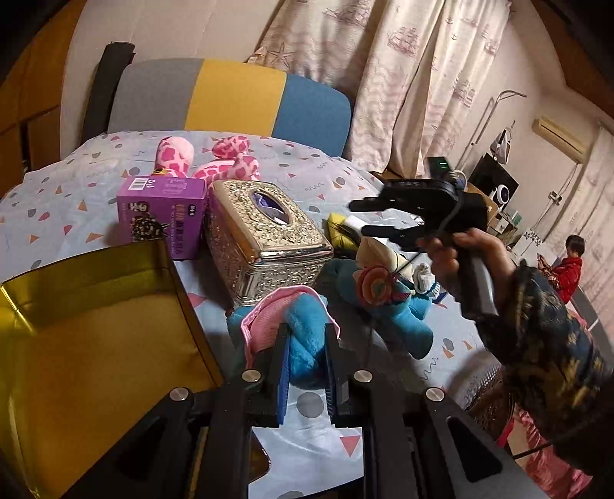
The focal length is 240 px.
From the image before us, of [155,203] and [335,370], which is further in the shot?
[155,203]

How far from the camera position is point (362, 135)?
41.42 inches

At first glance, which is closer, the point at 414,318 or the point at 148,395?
the point at 148,395

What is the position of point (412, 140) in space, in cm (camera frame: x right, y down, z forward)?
(62.6, -73.8, 111.8)

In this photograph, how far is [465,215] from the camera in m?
0.209

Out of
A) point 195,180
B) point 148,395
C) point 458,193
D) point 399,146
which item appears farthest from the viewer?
point 399,146

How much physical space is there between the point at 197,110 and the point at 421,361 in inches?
42.42

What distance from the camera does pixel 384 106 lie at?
1001 mm

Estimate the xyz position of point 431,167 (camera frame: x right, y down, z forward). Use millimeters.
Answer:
(171, -136, 263)

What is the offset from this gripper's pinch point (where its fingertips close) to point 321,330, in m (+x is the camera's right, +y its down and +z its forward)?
(0.009, -0.003, -0.014)

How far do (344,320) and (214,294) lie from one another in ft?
0.617

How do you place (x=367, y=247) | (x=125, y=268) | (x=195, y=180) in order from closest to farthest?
(x=125, y=268), (x=195, y=180), (x=367, y=247)

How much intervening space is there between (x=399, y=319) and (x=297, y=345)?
0.261m

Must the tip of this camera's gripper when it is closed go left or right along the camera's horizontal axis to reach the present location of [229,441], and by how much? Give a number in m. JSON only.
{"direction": "left", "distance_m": 0.020}

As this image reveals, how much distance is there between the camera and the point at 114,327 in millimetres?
198

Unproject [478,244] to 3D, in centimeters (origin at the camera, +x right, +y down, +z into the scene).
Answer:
(19.2, -2.6, 20.8)

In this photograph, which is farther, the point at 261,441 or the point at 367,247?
the point at 367,247

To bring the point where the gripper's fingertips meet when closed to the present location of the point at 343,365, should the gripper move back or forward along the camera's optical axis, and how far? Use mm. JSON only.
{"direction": "back", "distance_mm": 44}

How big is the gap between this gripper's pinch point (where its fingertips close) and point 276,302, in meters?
0.022

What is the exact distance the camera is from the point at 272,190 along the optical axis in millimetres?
329

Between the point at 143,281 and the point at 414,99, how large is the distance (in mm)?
1473

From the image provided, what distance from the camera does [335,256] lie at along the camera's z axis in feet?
1.465

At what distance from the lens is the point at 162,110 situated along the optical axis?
2.171 ft

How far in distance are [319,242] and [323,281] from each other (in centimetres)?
12.2

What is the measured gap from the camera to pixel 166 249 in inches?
9.71

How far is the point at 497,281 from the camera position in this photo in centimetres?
19.0

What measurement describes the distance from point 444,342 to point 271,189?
407 millimetres
